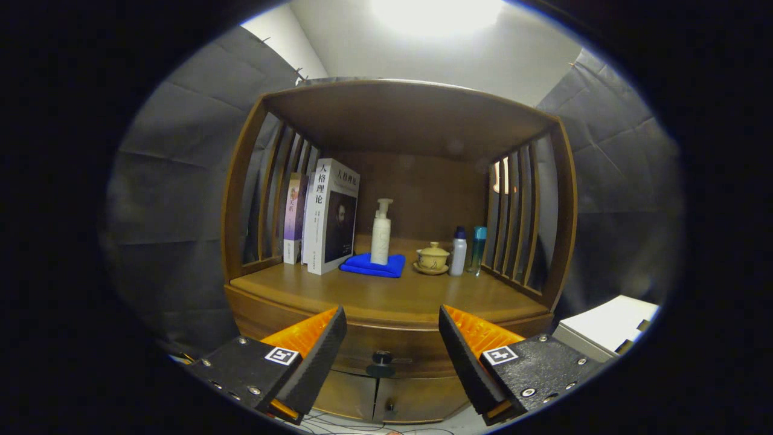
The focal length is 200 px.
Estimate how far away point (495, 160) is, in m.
0.495
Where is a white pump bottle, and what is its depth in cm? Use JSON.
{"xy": [381, 234], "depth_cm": 46.6}
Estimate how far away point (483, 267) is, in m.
0.501
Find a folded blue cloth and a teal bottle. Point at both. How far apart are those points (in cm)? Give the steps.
Folded blue cloth: at (370, 266), depth ~ 42.8 cm
Teal bottle: at (476, 248), depth ~ 47.6 cm
Gap across the image ~ 26.9 cm
Depth gap = 47.6 - 42.8 = 4.8 cm
Distance = sqrt(gap across the image**2 + depth gap**2) = sqrt(26.9**2 + 4.8**2) = 27.3 cm
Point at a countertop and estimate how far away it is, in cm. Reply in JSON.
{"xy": [375, 299], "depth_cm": 30.1}
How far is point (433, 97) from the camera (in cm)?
25.2
